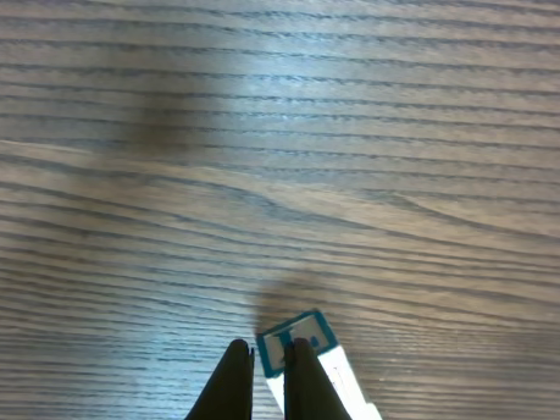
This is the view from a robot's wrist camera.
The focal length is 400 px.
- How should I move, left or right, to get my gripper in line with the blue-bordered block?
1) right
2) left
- 1
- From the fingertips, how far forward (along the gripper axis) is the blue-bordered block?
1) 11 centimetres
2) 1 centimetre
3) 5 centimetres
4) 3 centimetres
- 3
